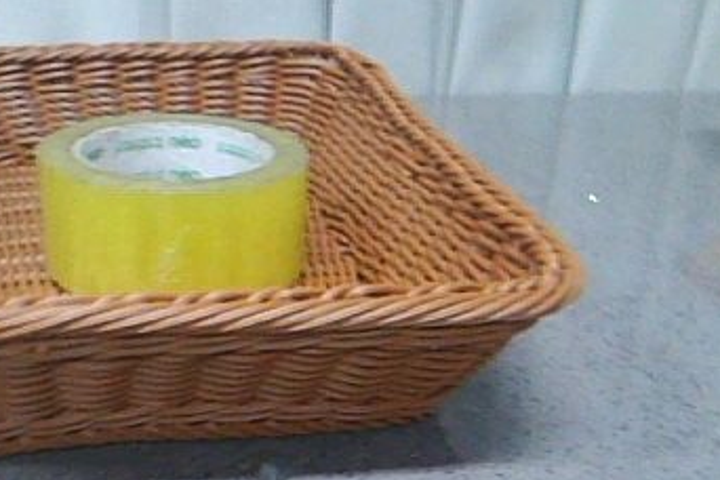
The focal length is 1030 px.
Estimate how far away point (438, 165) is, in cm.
41.7
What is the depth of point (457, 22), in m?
0.76
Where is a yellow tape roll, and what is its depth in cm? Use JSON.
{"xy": [161, 201], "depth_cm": 37.7}
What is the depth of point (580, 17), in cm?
77.5
